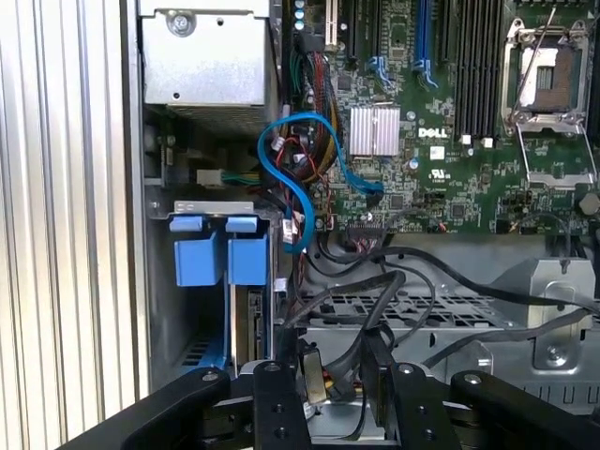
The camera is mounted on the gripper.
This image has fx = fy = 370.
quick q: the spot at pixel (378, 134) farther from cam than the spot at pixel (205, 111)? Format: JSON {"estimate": true}
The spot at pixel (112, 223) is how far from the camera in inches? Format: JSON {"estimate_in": 14.1}
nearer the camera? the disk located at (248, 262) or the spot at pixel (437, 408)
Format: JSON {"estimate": "spot at pixel (437, 408)"}
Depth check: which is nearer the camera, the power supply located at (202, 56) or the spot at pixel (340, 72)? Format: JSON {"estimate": "power supply located at (202, 56)"}
